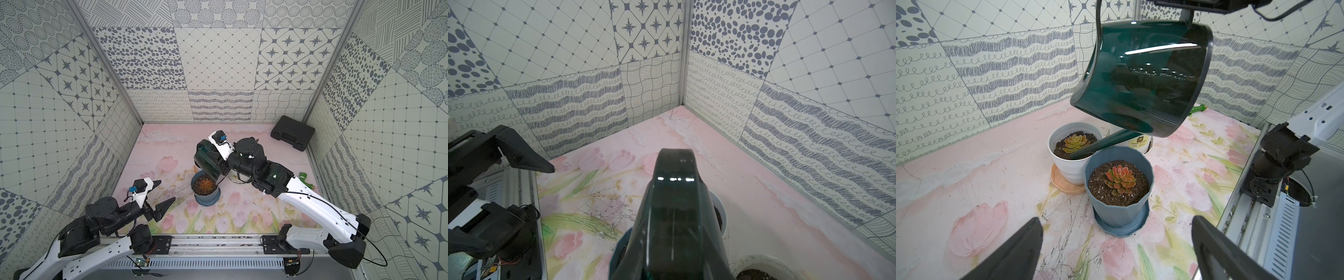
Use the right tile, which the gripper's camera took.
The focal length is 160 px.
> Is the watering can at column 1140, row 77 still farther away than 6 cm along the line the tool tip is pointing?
Yes
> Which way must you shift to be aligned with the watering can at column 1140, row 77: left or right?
right
